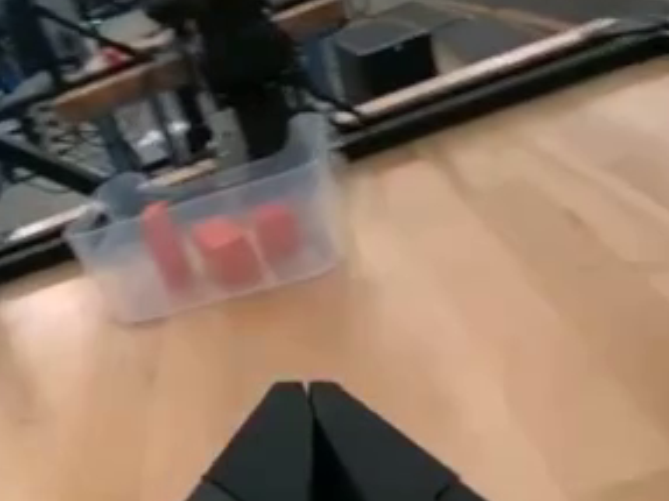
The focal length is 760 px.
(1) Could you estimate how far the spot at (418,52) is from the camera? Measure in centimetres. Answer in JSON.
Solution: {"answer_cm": 259.8}
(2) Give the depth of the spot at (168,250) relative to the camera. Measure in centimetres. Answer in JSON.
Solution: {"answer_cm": 52.5}
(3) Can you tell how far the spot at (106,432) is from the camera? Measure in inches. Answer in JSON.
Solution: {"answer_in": 16.9}
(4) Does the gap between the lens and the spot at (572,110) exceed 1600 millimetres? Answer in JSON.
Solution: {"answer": false}
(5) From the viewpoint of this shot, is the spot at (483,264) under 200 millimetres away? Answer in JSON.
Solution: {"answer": false}
